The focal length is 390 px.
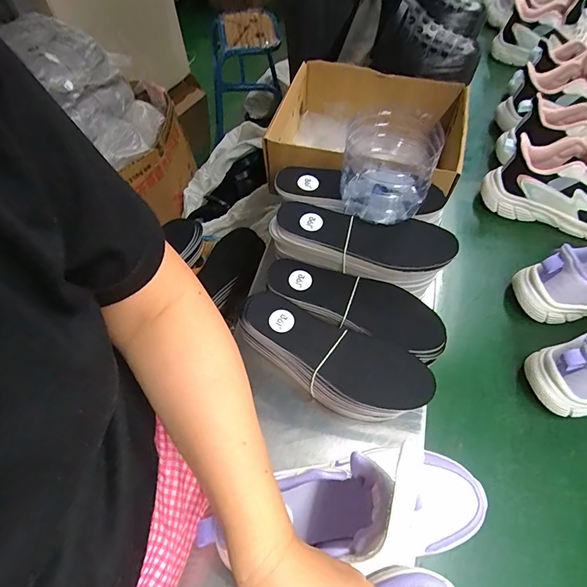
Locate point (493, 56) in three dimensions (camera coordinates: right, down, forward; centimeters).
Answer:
(45.8, -54.4, 88.2)

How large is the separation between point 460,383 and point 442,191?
0.24 m

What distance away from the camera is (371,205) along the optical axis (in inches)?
18.42

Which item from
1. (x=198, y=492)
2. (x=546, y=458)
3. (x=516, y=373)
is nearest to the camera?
(x=198, y=492)

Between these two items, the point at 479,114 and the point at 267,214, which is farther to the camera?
the point at 267,214

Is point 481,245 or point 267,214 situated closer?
point 481,245

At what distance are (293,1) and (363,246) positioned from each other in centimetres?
92.7

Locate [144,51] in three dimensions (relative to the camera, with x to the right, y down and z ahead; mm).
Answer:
(-607, -986, 1572)

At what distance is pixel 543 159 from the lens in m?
0.60

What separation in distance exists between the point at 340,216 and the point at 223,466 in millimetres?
331

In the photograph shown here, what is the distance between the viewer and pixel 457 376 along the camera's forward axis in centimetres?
48.5

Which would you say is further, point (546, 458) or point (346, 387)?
point (546, 458)

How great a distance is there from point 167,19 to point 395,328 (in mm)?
1700

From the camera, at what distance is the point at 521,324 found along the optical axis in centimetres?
52.1

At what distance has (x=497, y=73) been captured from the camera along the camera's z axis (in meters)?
0.89

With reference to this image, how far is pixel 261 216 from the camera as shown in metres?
1.16

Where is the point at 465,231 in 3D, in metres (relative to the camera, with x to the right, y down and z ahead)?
(0.283, -0.102, 0.634)

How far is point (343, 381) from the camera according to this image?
38.9cm

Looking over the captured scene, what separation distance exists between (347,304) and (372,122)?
8.62 inches

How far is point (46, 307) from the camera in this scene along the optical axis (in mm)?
159

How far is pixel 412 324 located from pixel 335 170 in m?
0.22

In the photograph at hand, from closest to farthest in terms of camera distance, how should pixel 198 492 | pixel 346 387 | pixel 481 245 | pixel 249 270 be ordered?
1. pixel 198 492
2. pixel 346 387
3. pixel 481 245
4. pixel 249 270

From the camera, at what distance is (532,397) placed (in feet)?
1.52
